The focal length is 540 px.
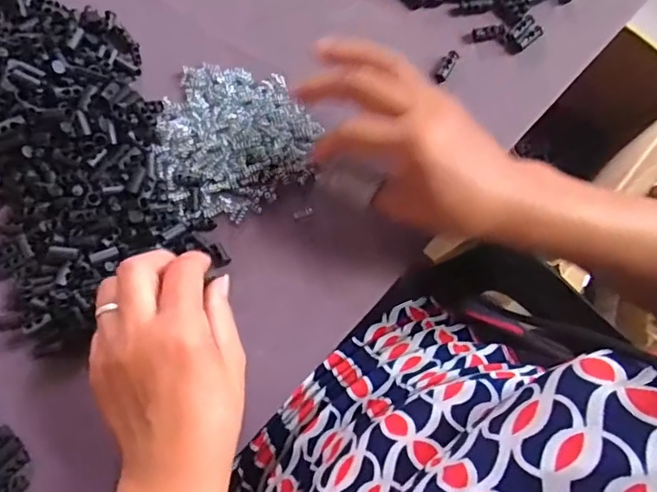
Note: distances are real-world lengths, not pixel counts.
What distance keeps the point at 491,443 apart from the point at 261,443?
0.648 feet

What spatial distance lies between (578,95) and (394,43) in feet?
1.917

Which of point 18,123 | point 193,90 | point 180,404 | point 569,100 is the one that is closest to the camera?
point 180,404

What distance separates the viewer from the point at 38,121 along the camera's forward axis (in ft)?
1.162

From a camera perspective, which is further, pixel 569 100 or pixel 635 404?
pixel 569 100

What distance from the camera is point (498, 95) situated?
429 millimetres

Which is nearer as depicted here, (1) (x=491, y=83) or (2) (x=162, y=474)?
(2) (x=162, y=474)

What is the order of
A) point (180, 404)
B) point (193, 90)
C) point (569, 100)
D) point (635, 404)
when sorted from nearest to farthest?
point (635, 404) → point (180, 404) → point (193, 90) → point (569, 100)

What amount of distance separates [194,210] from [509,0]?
289 millimetres

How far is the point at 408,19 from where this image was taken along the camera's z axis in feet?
1.350

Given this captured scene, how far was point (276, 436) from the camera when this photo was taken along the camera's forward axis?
0.384m

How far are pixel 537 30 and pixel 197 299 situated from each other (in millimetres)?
323

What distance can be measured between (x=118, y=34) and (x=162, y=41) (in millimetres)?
32

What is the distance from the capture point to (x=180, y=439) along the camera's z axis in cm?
27.8

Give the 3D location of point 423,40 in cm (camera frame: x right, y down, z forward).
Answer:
(7.3, -15.8, 41.0)

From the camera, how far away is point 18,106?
355 mm

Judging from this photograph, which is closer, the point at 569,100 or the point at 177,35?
the point at 177,35

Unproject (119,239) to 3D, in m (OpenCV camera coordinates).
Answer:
(-0.140, -0.004, 0.358)

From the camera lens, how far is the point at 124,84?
38.7cm

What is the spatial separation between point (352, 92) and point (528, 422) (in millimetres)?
198

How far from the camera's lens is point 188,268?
0.989 feet

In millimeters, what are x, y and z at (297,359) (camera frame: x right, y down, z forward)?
(-21, 77, 363)

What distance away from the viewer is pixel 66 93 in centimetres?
35.6
